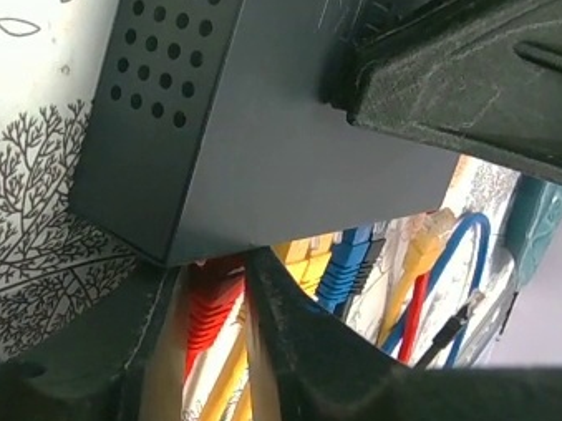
### Compared with the point at x=155, y=360, is the point at x=227, y=249 farther from the camera? Answer in JSON.
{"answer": true}

### Distance from camera: which is greater, the point at x=315, y=125 or the point at x=158, y=408? Answer in JSON.
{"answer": "point at x=315, y=125"}

### which is nearer, the point at x=146, y=226 or the point at x=105, y=242
Answer in JSON.
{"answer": "point at x=146, y=226"}

